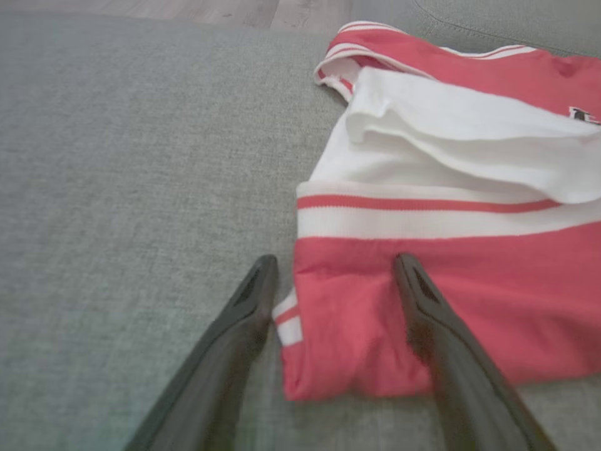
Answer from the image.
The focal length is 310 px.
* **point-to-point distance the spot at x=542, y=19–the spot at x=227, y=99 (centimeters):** 45
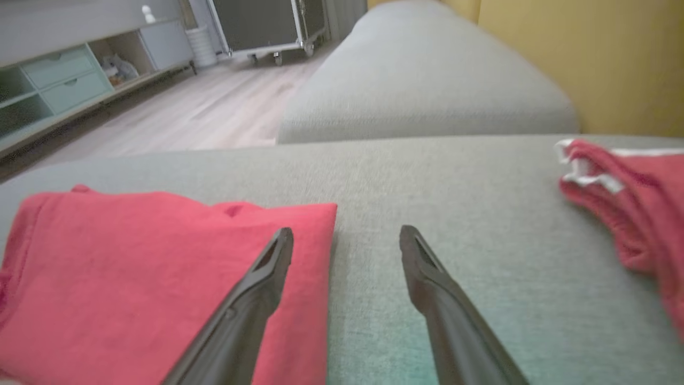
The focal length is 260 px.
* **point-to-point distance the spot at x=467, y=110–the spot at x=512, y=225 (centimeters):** 33
